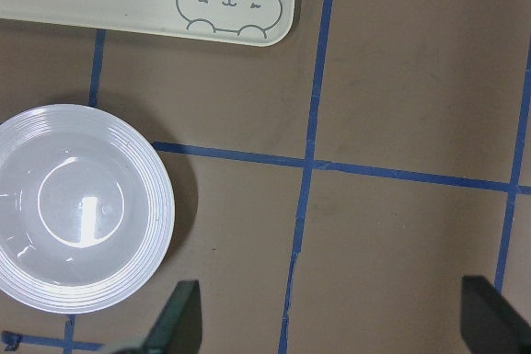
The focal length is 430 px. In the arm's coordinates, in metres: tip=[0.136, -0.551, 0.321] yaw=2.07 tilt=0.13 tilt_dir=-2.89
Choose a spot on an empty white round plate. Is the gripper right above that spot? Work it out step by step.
Empty white round plate: at (81, 206)
Going straight down, the gripper lands at: (299, 187)
Gap right in the image ≈ -0.244 m
Gap up in the image ≈ -0.013 m
Image right, in the arm's axes = (cos(yaw), sin(yaw)) = (cos(2.07), sin(2.07)) = (-0.479, 0.878)
Image up, in the arm's axes = (-sin(yaw), cos(yaw)) = (-0.878, -0.479)
Move = gap right × image right + gap up × image up = -0.244 × (-0.479, 0.878) + (-0.013) × (-0.878, -0.479) = (0.128, -0.208) m
Goal = tip + move = (0.136, -0.551) + (0.128, -0.208) = (0.264, -0.759) m
Length of the move = √(0.128² + (-0.208)²) = 0.244 m
Lined up (within 0.02 m)? 0.244 ≥ 0.02, so no
